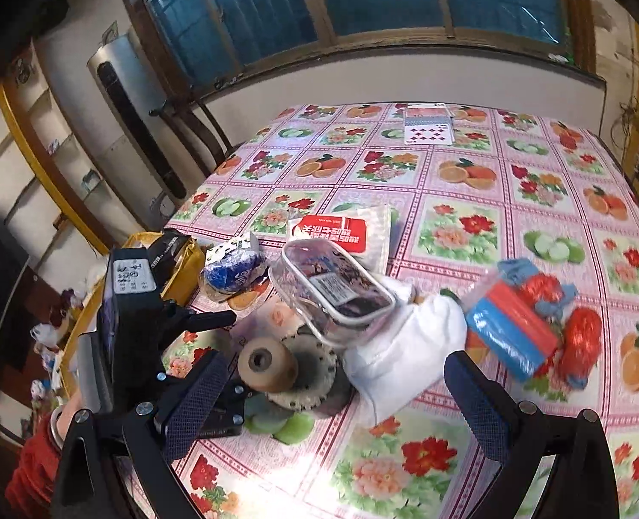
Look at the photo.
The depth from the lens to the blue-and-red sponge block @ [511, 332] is 6.5 inches.
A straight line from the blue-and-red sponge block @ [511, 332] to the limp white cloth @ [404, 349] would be 3.7 inches long.
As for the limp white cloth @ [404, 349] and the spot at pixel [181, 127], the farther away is the spot at pixel [181, 127].
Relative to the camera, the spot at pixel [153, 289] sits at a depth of 5.0 inches.
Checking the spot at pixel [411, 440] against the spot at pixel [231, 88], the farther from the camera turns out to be the spot at pixel [231, 88].
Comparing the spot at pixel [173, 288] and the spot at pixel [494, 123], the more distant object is the spot at pixel [494, 123].
